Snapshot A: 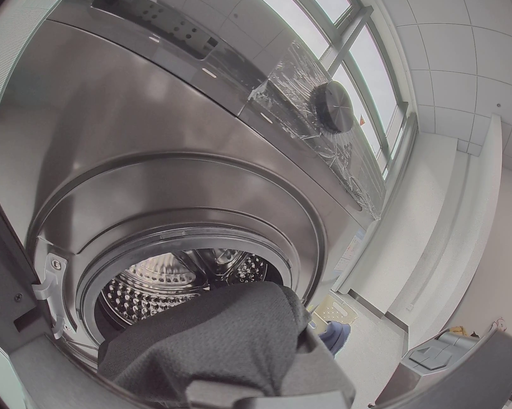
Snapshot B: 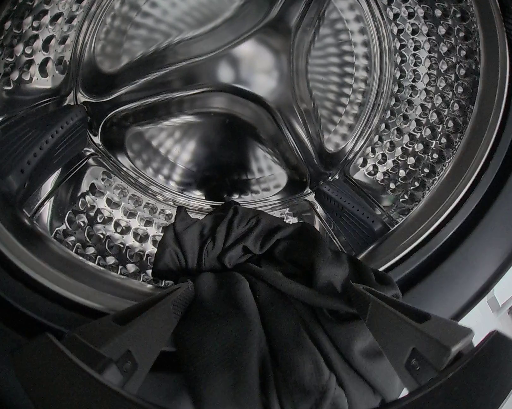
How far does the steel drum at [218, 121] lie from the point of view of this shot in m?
The steel drum at [218, 121] sits about 0.224 meters away.

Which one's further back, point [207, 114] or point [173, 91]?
Point [207, 114] is deeper.

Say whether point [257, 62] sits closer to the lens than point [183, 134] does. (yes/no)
yes

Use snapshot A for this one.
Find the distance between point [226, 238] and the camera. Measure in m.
I'd say 0.162 meters.

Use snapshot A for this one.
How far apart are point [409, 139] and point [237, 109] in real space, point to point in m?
It comes to 2.687 meters.

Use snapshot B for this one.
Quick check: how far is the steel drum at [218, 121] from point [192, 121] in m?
They're about 0.037 meters apart.

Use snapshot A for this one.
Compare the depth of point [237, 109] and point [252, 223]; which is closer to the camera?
Point [237, 109] is in front.

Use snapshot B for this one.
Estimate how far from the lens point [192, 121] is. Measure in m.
Around 0.215 meters.

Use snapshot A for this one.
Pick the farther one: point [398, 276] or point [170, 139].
Point [398, 276] is the farther one.

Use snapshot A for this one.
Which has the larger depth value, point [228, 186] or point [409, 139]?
point [409, 139]

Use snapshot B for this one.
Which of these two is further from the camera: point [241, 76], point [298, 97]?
It would be point [298, 97].

